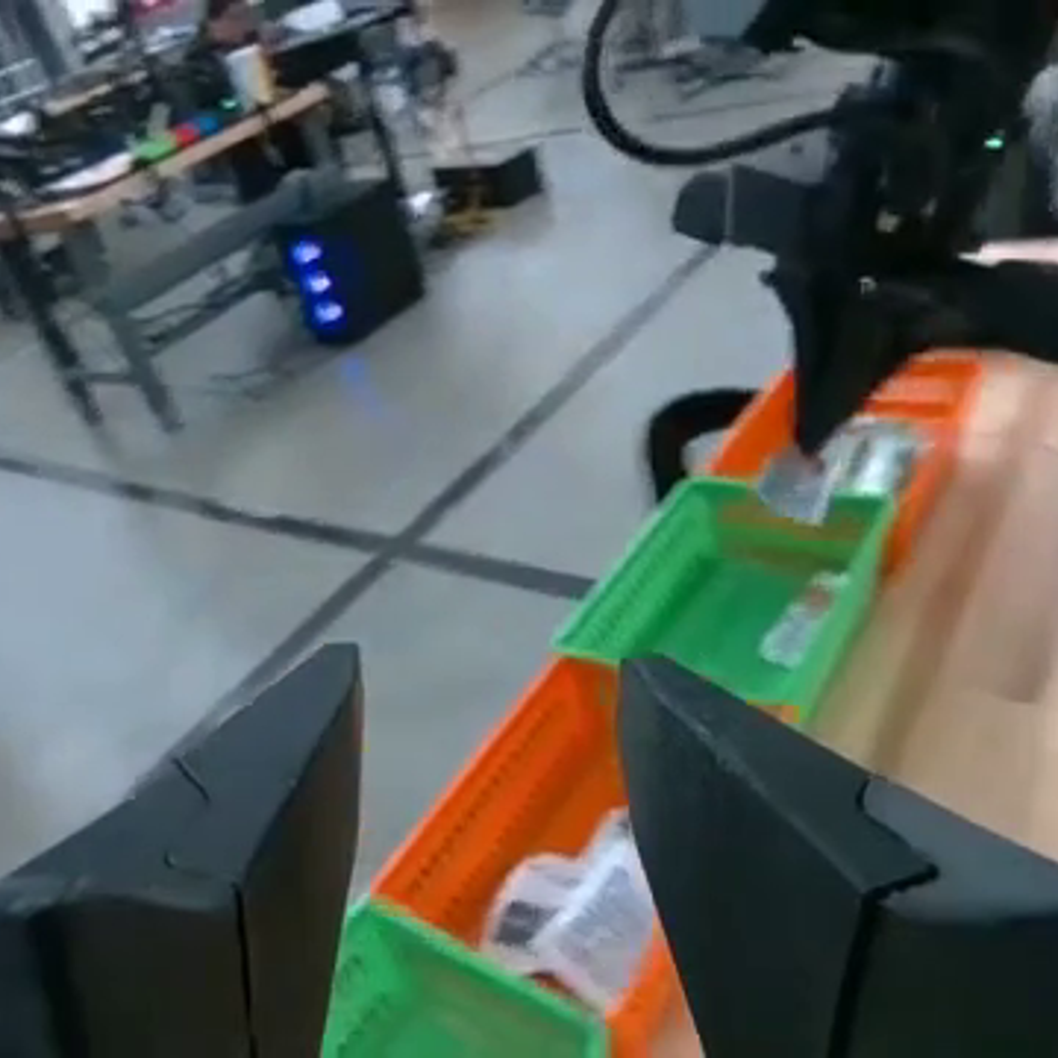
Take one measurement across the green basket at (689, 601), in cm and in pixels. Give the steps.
True span ≈ 11.7 cm
Edge pixels: (631, 549), (865, 615)
Span in the image = √((865 − 631)² + (615 − 549)²) = 243 px
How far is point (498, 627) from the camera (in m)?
1.963
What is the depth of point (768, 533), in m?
0.513
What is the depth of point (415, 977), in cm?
36.2
